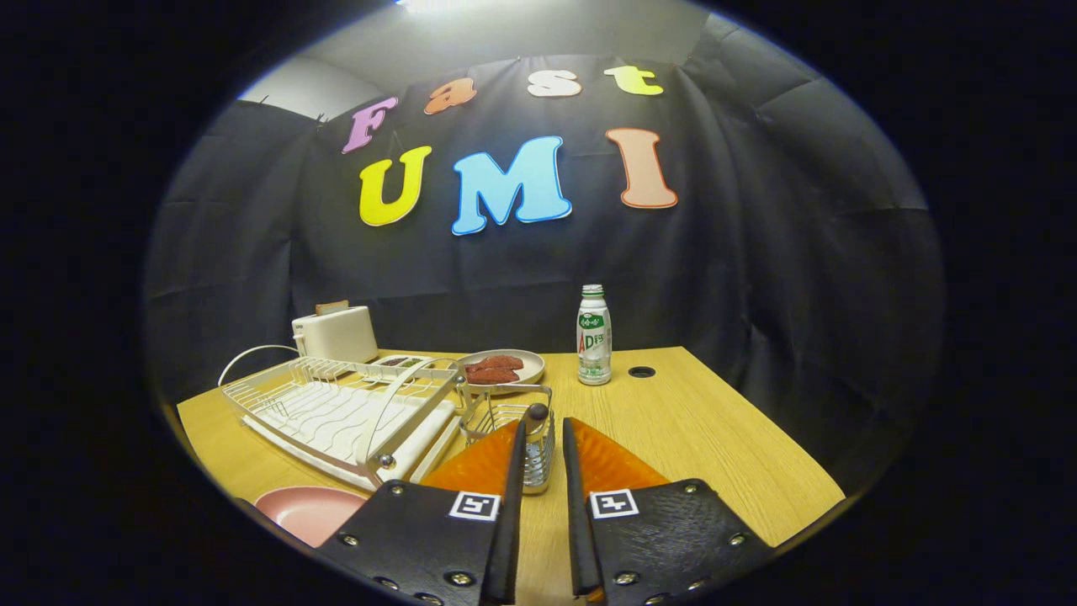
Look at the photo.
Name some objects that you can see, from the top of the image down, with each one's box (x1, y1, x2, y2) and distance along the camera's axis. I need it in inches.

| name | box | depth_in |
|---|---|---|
| blue letter M | [452, 136, 571, 236] | 25.2 |
| yellow letter U | [359, 146, 432, 226] | 28.8 |
| white green bottle | [576, 284, 612, 385] | 17.7 |
| white toaster | [292, 306, 378, 364] | 21.7 |
| white plate | [459, 349, 544, 389] | 21.8 |
| brown food item | [466, 368, 519, 385] | 19.7 |

